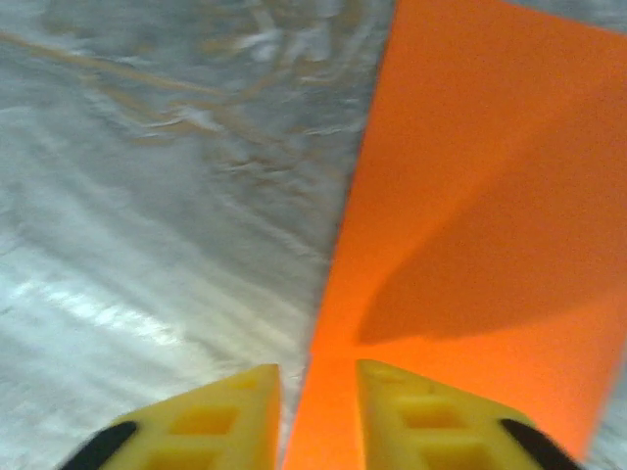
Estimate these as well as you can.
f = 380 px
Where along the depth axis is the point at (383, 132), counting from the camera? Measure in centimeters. 9.7
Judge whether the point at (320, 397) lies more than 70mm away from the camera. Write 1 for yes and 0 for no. 1
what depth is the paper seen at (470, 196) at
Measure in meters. 0.103
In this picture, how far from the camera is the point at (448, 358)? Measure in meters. 0.113
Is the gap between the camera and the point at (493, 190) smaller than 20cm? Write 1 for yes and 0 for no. 1
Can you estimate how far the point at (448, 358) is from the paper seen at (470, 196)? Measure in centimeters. 4.8
